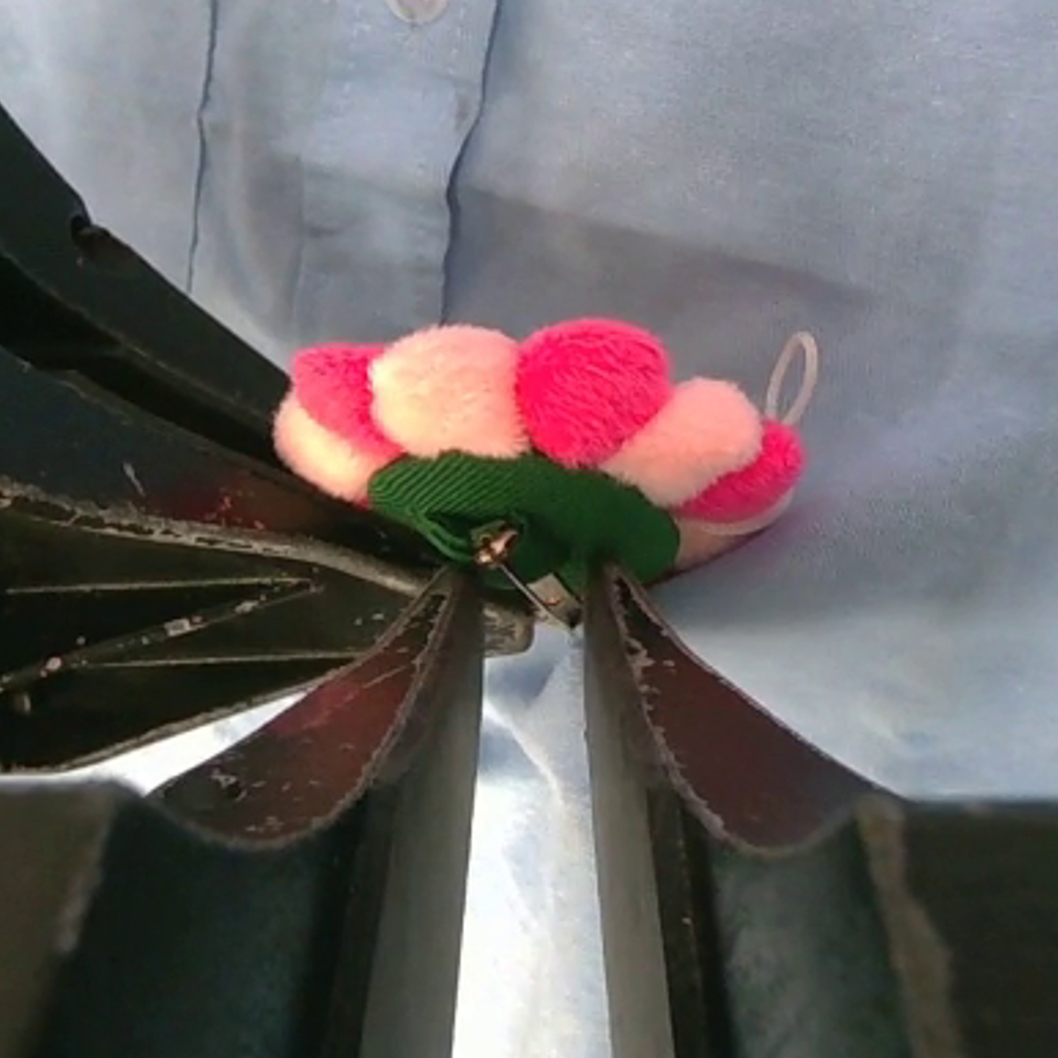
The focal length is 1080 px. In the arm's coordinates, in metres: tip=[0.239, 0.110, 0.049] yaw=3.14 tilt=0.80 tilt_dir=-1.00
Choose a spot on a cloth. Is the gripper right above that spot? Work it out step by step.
Cloth: pixel (1012, 80)
Where the gripper would land: (633, 517)
Error right in the image ~ 0.053 m
Error up in the image ~ 0.067 m
Image right, in the arm's axes = (cos(yaw), sin(yaw)) = (cos(3.14), sin(3.14)) = (-1.000, 0.002)
Image up, in the arm's axes = (-sin(yaw), cos(yaw)) = (-0.002, -1.000)
Move = error right * image right + error up * image up = 0.053 * (-1.000, 0.002) + 0.067 * (-0.002, -1.000) = (-0.053, -0.067) m
Goal = tip + move = (0.239, 0.110) + (-0.053, -0.067) = (0.186, 0.043) m
Distance to move = sqrt((-0.053)**2 + (-0.067)**2) = 0.085 m
Lined up (within 0.02 m)? 0.085 >= 0.02, so no
